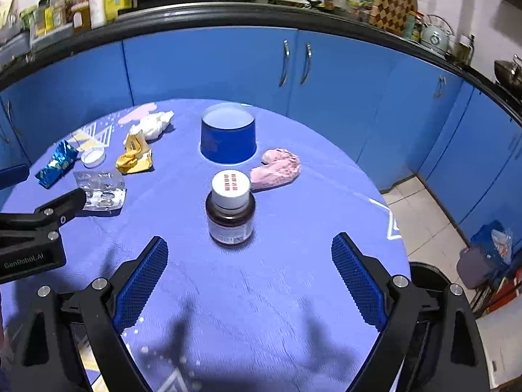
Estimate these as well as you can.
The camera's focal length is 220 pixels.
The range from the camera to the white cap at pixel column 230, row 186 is 0.172 m.
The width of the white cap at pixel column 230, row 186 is 0.029 m.
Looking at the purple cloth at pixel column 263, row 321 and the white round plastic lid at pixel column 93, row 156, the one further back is the white round plastic lid.
